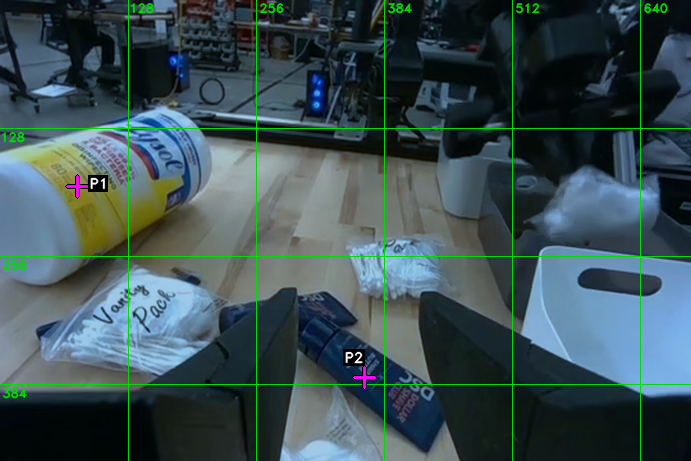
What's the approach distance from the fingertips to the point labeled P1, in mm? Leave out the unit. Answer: 211
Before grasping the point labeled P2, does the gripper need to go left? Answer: Nope.
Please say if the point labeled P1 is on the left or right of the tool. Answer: left
